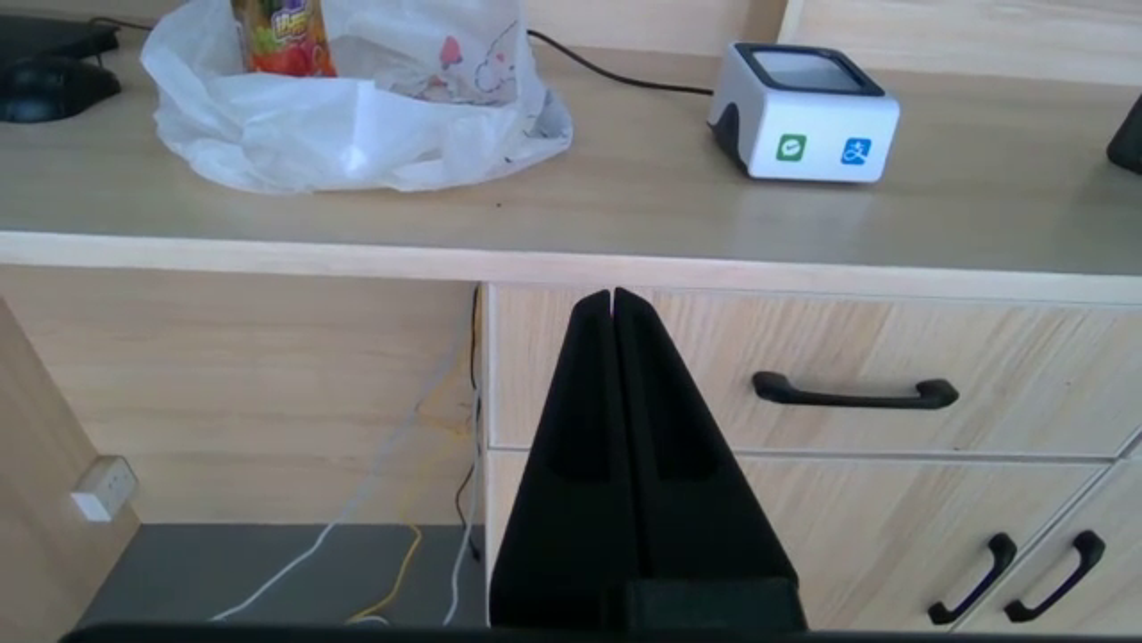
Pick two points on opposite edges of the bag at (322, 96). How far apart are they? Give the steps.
True size ≈ 24.5 cm
Endpoints: (161, 96), (557, 96)
Apparent size = 557 − 161 = 396 px
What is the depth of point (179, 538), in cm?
111.6
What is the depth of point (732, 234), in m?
0.316
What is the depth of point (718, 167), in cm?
38.8
